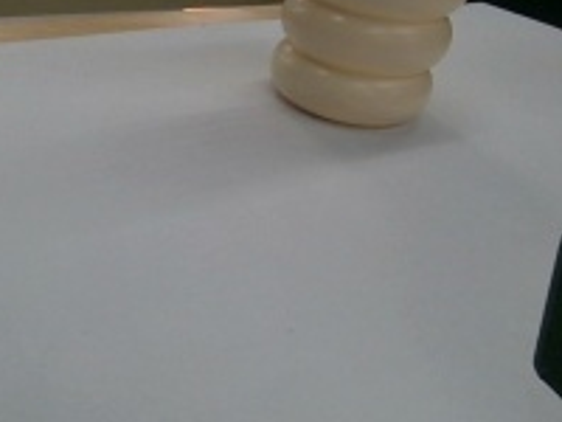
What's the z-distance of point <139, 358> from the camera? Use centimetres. 19.9 centimetres
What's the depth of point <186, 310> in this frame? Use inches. 8.8 inches
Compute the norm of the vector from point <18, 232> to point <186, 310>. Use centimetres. 8.1 centimetres
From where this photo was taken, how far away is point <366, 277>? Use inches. 10.5 inches
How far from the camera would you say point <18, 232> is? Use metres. 0.241 metres
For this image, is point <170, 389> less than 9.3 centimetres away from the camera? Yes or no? no
